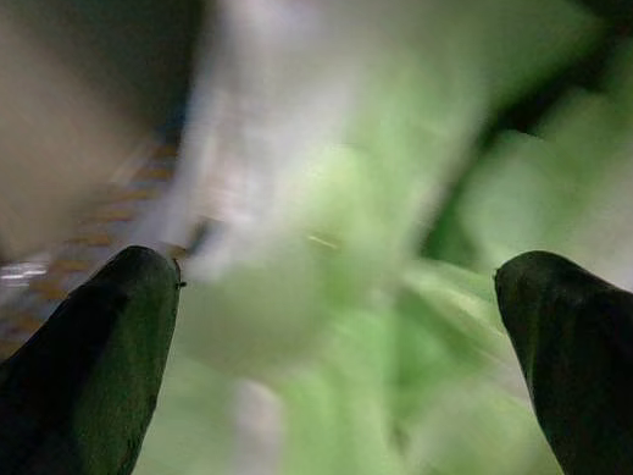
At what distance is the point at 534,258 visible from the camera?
0.311 feet

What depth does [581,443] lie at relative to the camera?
76 millimetres

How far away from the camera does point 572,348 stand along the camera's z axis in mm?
77

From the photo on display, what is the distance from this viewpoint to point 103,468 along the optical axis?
66 mm

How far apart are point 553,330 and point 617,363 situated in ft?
0.050

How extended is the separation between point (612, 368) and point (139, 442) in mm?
76

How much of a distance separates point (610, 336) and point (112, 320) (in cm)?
6.8

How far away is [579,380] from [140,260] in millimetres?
73

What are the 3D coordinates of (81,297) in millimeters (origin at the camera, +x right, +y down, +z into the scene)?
(-35, 9, 72)

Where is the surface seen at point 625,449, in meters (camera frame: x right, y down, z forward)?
(0.041, 0.028, 0.066)

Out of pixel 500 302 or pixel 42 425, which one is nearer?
pixel 42 425

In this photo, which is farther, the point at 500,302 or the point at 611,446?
the point at 500,302

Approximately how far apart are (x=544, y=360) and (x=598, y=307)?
0.018 meters

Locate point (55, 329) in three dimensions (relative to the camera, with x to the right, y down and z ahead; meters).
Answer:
(-0.035, 0.012, 0.066)

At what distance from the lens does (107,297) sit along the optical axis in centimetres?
7.1

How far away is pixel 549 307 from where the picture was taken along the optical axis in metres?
0.083

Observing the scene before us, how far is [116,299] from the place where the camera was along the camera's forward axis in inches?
2.79

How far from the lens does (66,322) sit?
6.6cm

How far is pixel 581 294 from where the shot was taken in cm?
7.5

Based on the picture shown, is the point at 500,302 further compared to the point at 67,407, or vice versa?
the point at 500,302
